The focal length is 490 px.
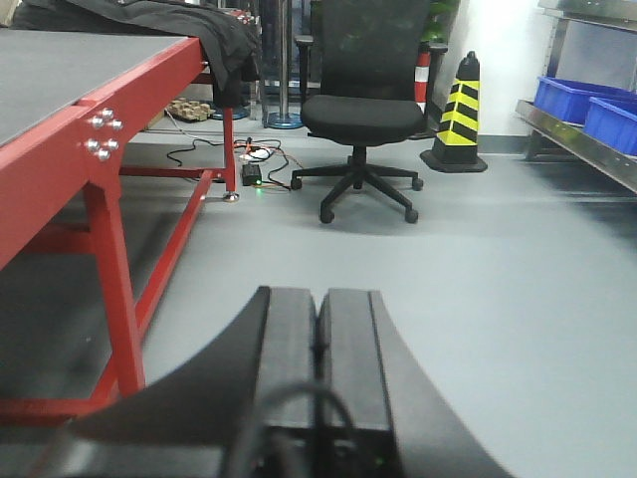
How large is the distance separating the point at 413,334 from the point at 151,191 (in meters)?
1.469

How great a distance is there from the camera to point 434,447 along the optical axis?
0.070m

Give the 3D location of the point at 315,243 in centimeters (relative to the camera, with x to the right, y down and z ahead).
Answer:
(3.8, 11.1, 202.0)

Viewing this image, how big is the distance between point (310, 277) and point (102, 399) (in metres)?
0.879

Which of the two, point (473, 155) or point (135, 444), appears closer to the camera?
point (135, 444)

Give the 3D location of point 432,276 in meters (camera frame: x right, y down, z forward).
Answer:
(0.468, 0.221, 1.814)

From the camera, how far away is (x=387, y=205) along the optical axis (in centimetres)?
237.6

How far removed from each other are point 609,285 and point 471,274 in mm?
496

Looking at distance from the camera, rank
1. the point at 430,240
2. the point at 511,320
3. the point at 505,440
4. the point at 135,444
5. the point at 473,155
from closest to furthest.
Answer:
the point at 135,444 → the point at 505,440 → the point at 511,320 → the point at 430,240 → the point at 473,155

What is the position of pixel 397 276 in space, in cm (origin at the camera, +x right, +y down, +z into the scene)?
(33.9, 22.0, 181.1)

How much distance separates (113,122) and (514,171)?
2567 mm

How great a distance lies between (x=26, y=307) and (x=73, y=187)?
41.23 inches

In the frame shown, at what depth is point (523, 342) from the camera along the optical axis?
4.908 ft

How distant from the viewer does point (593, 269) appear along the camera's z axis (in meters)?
1.905

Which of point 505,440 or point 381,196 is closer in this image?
point 505,440

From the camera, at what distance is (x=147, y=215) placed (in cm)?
214.9

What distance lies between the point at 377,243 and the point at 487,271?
1.420 feet

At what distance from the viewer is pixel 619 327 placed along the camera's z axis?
158.4cm

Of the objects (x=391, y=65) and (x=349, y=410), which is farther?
(x=391, y=65)

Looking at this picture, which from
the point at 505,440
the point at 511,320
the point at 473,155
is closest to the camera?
the point at 505,440

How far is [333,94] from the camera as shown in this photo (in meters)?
2.420

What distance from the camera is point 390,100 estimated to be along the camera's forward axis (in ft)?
7.503

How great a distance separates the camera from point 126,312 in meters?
0.954
